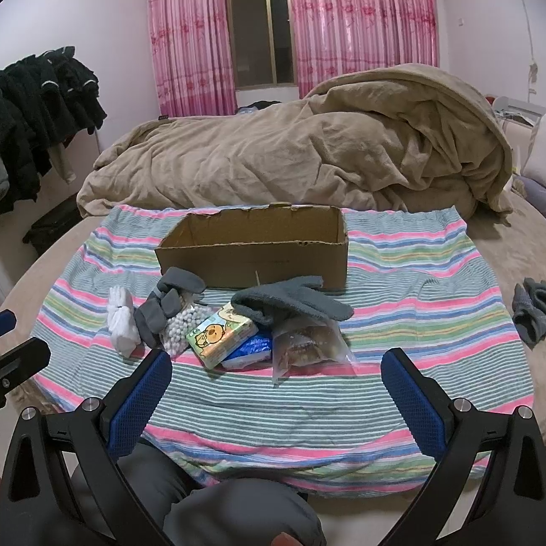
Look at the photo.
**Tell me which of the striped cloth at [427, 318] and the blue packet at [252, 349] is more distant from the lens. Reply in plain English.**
Of the striped cloth at [427, 318] and the blue packet at [252, 349], the one sitting further away is the striped cloth.

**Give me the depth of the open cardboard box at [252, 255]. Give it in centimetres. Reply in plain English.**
From the viewpoint of this photo, the open cardboard box at [252, 255] is 30.5 centimetres away.

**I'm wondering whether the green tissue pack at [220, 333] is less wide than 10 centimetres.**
yes

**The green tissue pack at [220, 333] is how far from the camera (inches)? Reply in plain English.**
The distance from the camera to the green tissue pack at [220, 333] is 9.6 inches.

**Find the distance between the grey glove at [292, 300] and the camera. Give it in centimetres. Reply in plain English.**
The camera sees the grey glove at [292, 300] at a depth of 23.7 centimetres.

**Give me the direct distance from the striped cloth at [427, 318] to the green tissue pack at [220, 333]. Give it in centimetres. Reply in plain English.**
The estimated distance from the green tissue pack at [220, 333] to the striped cloth at [427, 318] is 25.7 centimetres.

